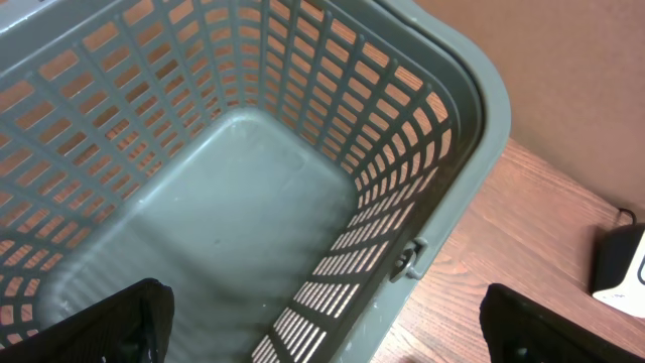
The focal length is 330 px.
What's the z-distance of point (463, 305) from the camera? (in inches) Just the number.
18.2
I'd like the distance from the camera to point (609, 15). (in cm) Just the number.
38.6
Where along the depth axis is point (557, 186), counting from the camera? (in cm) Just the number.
55.7
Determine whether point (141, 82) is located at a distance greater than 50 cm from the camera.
No
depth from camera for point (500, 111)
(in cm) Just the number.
21.3
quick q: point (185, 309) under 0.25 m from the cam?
No
